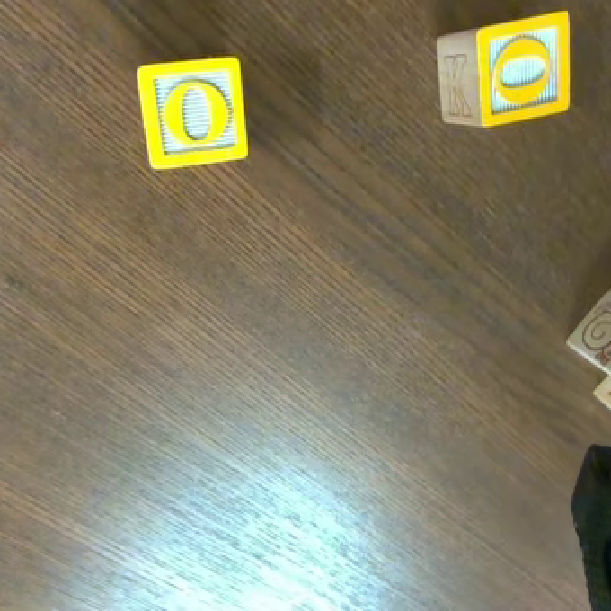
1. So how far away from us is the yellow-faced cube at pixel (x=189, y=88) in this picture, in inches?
6.8 inches
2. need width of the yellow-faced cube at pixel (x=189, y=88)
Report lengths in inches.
1.2 inches
